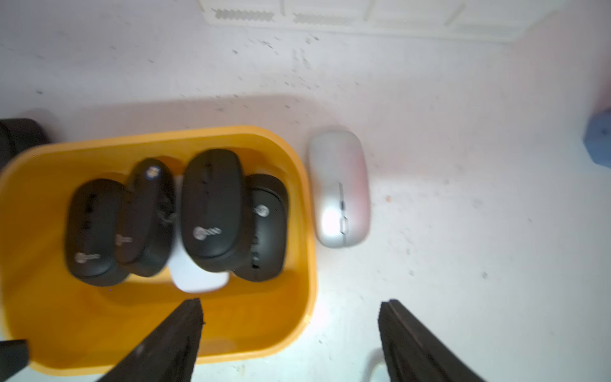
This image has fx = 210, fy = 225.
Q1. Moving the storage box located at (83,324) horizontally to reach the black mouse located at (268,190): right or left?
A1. right

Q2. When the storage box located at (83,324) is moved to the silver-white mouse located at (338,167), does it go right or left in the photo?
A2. right

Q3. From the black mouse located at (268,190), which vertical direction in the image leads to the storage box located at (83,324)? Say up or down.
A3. down

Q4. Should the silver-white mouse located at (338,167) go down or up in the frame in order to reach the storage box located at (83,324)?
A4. down

